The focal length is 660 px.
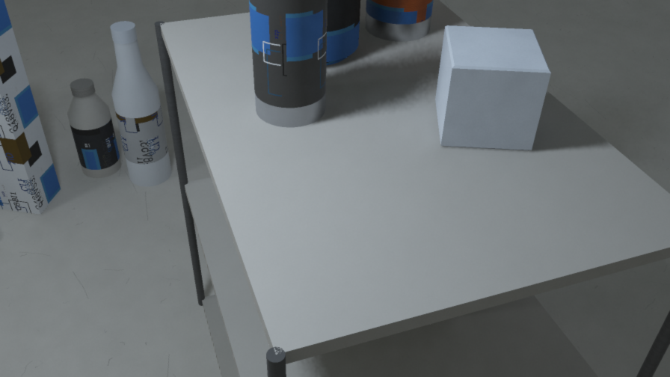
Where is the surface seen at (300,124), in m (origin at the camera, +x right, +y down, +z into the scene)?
(-0.023, -0.042, 0.436)

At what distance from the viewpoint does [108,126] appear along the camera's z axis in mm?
923

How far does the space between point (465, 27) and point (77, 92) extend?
62.4cm

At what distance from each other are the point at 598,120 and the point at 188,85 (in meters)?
0.84

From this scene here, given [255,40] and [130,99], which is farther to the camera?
[130,99]

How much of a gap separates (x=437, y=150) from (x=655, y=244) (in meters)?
0.14

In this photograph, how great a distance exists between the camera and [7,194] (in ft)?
2.88

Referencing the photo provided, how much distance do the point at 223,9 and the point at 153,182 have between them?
62.1 cm

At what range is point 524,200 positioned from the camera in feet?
1.25

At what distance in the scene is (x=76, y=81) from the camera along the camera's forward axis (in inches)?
35.19

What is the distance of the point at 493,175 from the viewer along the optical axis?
39.9 cm

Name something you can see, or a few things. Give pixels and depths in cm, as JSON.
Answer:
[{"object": "cube", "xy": [490, 87], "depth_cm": 39.3}, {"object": "bottle", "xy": [93, 131], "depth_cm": 90.7}]

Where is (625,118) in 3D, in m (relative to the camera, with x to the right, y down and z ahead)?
(0.491, -0.118, 1.116)

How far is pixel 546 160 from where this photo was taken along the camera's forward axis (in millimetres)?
413

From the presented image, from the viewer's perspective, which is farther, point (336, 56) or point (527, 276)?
point (336, 56)

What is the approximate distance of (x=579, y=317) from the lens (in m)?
0.77

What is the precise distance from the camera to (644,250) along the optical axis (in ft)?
1.15

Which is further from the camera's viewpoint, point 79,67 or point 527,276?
point 79,67
